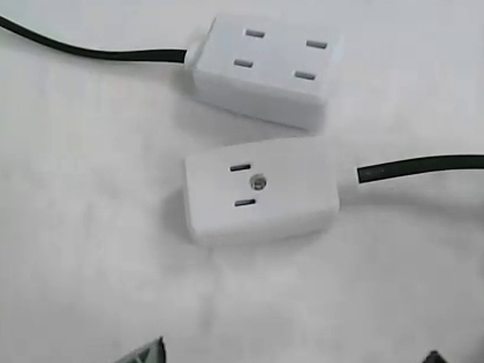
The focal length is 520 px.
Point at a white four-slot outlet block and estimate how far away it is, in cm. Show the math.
Position in the image: (265, 66)
Edge pixels: (186, 58), (327, 82)
Size in the image = √((327 - 186)² + (82 - 58)²) = 143 px
Physical size ≈ 4.9 cm
Depth = focal length × physical size / size in the image = 520 × 4.9 / 143 = 17.8 cm
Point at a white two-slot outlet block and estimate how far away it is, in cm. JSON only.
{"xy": [259, 194], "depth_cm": 15.8}
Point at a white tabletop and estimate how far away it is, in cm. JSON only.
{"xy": [1, 277], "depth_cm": 17.8}
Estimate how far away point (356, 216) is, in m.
0.162
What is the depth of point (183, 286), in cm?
16.7
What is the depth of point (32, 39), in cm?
19.0
